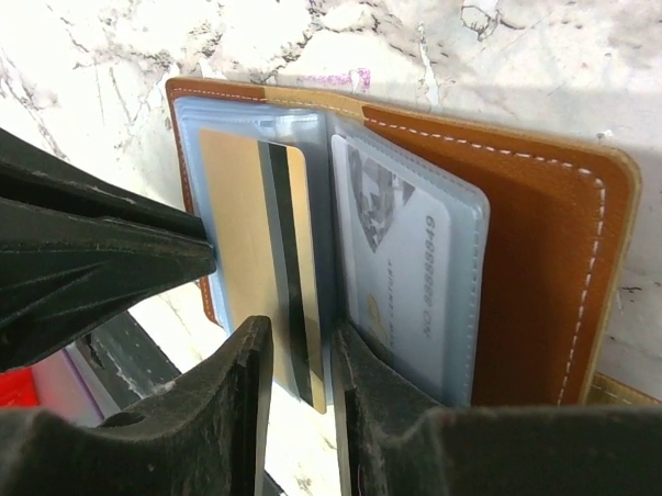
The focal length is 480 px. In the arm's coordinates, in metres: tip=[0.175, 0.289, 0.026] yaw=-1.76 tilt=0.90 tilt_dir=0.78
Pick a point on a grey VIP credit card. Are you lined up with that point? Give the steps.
Grey VIP credit card: at (412, 213)
Spot straight below the gripper: (300, 326)
Gap right in the picture ~ 0.043 m
Gap up in the picture ~ 0.047 m
Picture right, in the arm's axes = (cos(yaw), sin(yaw)) = (cos(-1.76), sin(-1.76)) = (-0.188, -0.982)
Picture up, in the arm's axes = (-sin(yaw), cos(yaw)) = (0.982, -0.188)
Move = gap right * picture right + gap up * picture up = 0.043 * (-0.188, -0.982) + 0.047 * (0.982, -0.188) = (0.038, -0.051) m
New position = tip + move = (0.175, 0.289) + (0.038, -0.051) = (0.213, 0.238) m
Length of the move = sqrt(0.038**2 + (-0.051)**2) = 0.064 m
Lined up (within 0.02 m)? 0.064 >= 0.02, so no
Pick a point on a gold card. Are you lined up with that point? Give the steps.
Gold card: at (254, 170)
Spot straight below the gripper: (300, 326)
Gap right in the picture ~ -0.012 m
Gap up in the picture ~ 0.048 m
Picture right, in the arm's axes = (cos(yaw), sin(yaw)) = (cos(-1.76), sin(-1.76)) = (-0.188, -0.982)
Picture up, in the arm's axes = (-sin(yaw), cos(yaw)) = (0.982, -0.188)
Move = gap right * picture right + gap up * picture up = -0.012 * (-0.188, -0.982) + 0.048 * (0.982, -0.188) = (0.049, 0.003) m
New position = tip + move = (0.175, 0.289) + (0.049, 0.003) = (0.224, 0.292) m
Length of the move = sqrt(0.049**2 + 0.003**2) = 0.049 m
Lined up (within 0.02 m)? 0.049 >= 0.02, so no
